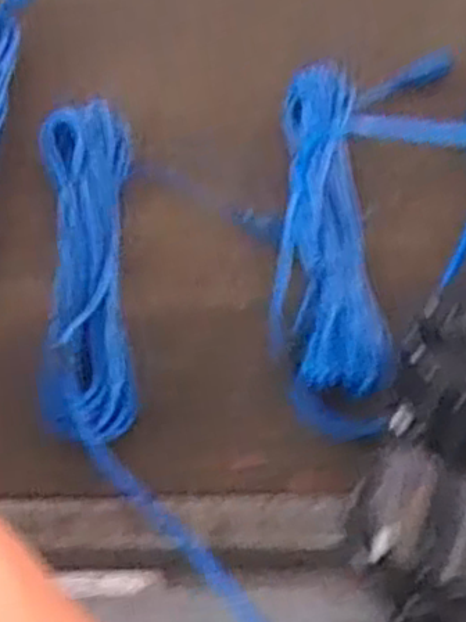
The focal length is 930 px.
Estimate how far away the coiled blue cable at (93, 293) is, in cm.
81.0
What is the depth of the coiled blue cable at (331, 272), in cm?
81.3
